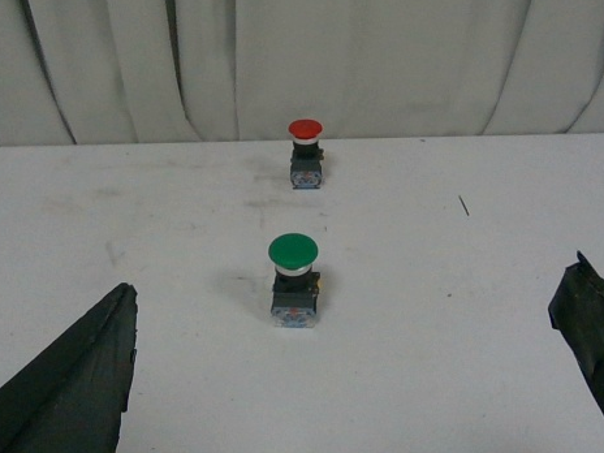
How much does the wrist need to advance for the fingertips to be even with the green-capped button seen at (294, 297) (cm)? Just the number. 22.6
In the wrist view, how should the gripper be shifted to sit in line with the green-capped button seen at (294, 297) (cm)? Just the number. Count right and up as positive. (-0.2, -22.1)
